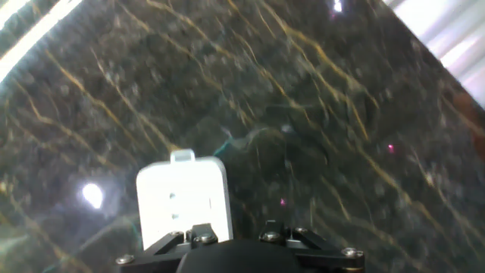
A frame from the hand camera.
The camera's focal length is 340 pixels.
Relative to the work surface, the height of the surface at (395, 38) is 0.0 inches.
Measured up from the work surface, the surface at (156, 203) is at 1.1 inches.
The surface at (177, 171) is 1.1 inches above the work surface.
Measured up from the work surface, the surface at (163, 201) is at 1.1 inches.
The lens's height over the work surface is 11.8 inches.
